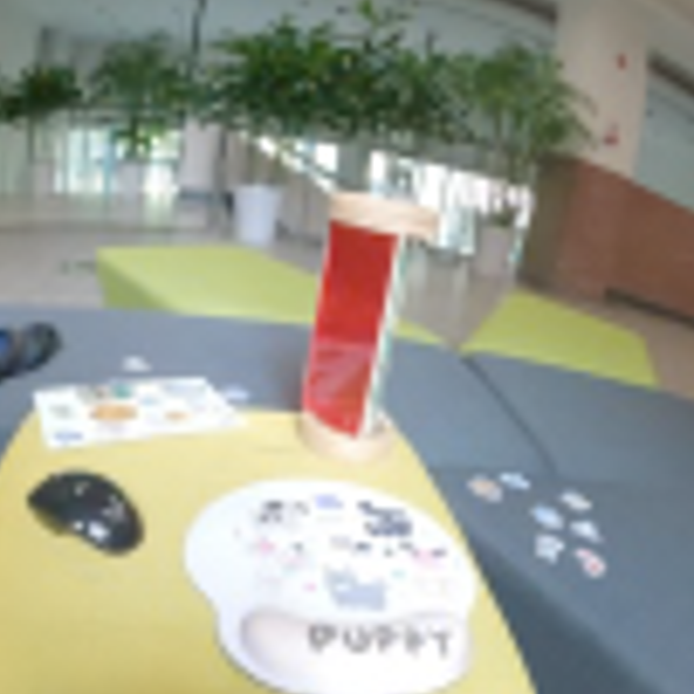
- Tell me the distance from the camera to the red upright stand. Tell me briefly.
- 572 mm, roughly.
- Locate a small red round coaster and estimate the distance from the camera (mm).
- This image doesn't seem to have a small red round coaster in it.
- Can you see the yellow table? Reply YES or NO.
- YES
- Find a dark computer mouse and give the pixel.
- (x=92, y=511)
